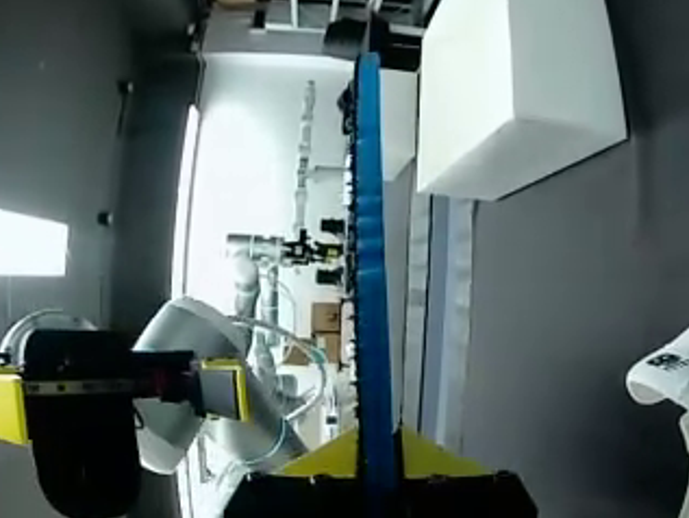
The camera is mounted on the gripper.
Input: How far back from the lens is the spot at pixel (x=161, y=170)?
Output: about 4560 millimeters
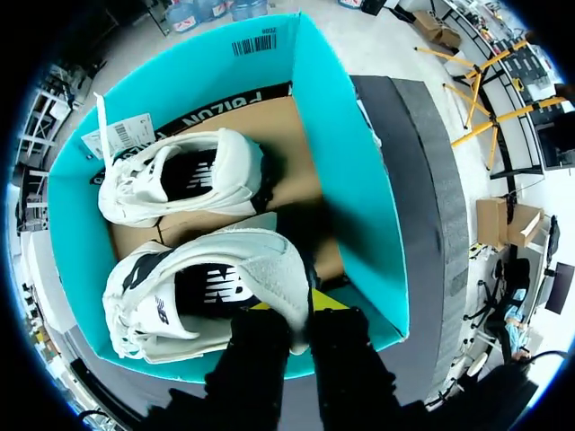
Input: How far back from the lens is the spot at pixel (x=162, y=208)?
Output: about 139 millimeters
